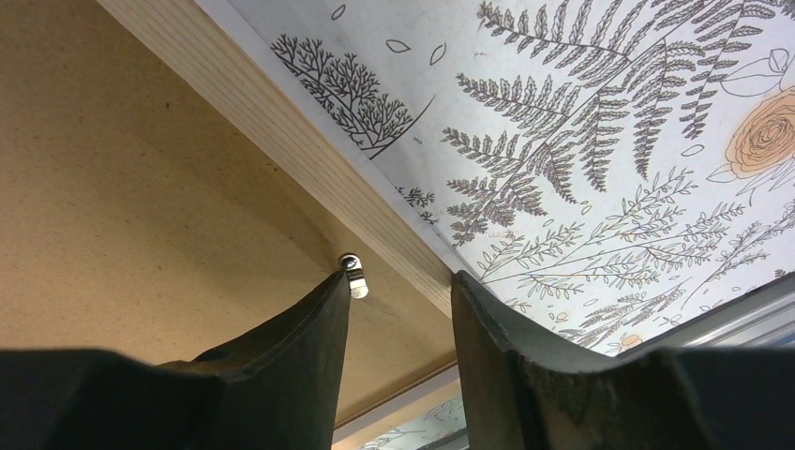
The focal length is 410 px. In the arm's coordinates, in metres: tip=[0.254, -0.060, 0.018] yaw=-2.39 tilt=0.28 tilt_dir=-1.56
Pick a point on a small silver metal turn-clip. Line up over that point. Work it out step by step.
Small silver metal turn-clip: pixel (349, 260)
Going straight down, the gripper lands at: (396, 270)
Error right in the image ≈ -0.018 m
Error up in the image ≈ 0.006 m
Image right, in the arm's axes = (cos(yaw), sin(yaw)) = (cos(-2.39), sin(-2.39)) = (-0.731, -0.683)
Image up, in the arm's axes = (-sin(yaw), cos(yaw)) = (0.683, -0.731)
Move = error right · image right + error up · image up = -0.018 · (-0.731, -0.683) + 0.006 · (0.683, -0.731) = (0.017, 0.008) m
Target = tip + move = (0.254, -0.060) + (0.017, 0.008) = (0.271, -0.052) m
Distance to move = √(0.017² + 0.008²) = 0.019 m
Lined up to begin with (within 0.02 m)? 0.019 < 0.02, so yes
